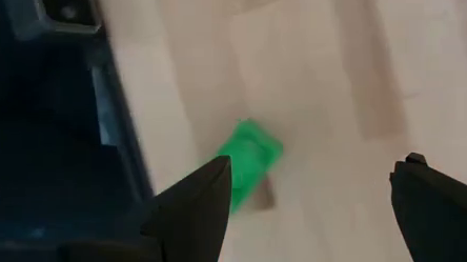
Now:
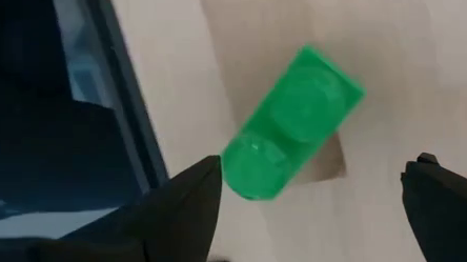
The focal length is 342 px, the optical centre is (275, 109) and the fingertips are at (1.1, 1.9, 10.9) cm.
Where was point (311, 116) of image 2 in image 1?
[250, 163]
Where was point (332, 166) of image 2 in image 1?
[266, 201]
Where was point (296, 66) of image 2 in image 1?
[239, 131]
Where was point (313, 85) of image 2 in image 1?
[251, 143]
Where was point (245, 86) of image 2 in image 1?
[206, 142]
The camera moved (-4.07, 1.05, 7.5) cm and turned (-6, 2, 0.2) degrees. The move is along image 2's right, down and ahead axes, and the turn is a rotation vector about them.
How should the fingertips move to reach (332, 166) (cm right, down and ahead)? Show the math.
In image 1: (266, 201)
Lens distortion: small
Without the rotation = (266, 201) rotated by (6, -2, -0.2) degrees = (255, 164)
Shift in x = 255 - 332 = -77 px
Pixels from centre = 255 - 275 = -20 px
Depth = (focal length * move right - pixels from centre * move ahead) / shift = (342 * (-4.07) - (-20) * 7.5) / (-77) = (-1391.94 - (-150)) / (-77) = -1241.94 / (-77) = 16.1 cm
Right of the camera = (x - centre x) * depth / focal length = (332 - 275) * 16.1 / 342 = 2.7 cm
Down from the camera = (y - centre y) * depth / focal length = (166 - 109) * 16.1 / 342 = 2.7 cm
Offset = (right, down, depth) - fingertips = (2.7, 2.7, 16.1) - (1.1, 1.9, 10.9) = (1.6, 0.8, 5.2) cm
Between the fingers? no
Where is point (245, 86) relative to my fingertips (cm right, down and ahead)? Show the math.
In image 1: (206, 142)
Lens distortion: small
Without the rotation = (206, 142) rotated by (6, -2, -0.2) degrees = (194, 106)
Shift in x = 194 - 245 = -51 px
Pixels from centre = 194 - 275 = -81 px
Depth = (focal length * move right - pixels from centre * move ahead) / shift = (342 * (-4.07) - (-81) * 7.5) / (-51) = (-1391.94 - (-607.5)) / (-51) = -784.44 / (-51) = 15.4 cm
Right of the camera = (x - centre x) * depth / focal length = (245 - 275) * 15.4 / 342 = -1.4 cm
Down from the camera = (y - centre y) * depth / focal length = (86 - 109) * 15.4 / 342 = -1.0 cm
Offset = (right, down, depth) - fingertips = (-1.4, -1.0, 15.4) - (1.1, 1.9, 10.9) = (-2.5, -2.9, 4.5) cm
Between the fingers? no
